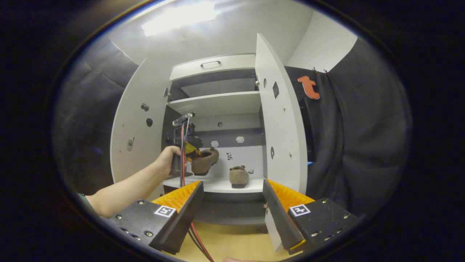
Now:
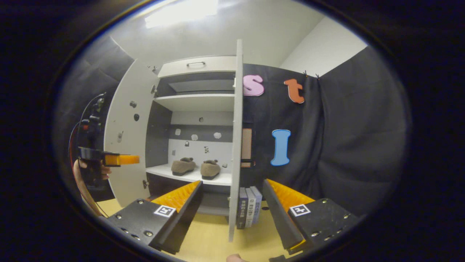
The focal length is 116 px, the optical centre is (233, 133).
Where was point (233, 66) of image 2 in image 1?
[251, 63]
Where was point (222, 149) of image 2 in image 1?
[247, 154]
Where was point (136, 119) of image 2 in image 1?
[148, 124]
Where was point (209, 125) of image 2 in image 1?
[229, 130]
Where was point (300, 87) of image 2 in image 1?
[313, 83]
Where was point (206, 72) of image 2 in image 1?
[223, 71]
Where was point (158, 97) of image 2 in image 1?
[172, 101]
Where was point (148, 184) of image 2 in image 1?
hidden
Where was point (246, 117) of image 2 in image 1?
hidden
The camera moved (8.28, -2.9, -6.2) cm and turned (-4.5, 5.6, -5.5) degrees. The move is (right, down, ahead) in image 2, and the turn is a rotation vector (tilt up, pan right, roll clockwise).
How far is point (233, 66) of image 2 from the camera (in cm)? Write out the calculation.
Same point in image 1: (251, 63)
Lens distortion: too large to triangulate
Estimated depth ~ 55.5 cm
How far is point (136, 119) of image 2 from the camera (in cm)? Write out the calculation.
Same point in image 1: (148, 124)
Lens distortion: too large to triangulate
Estimated depth ~ 40.6 cm
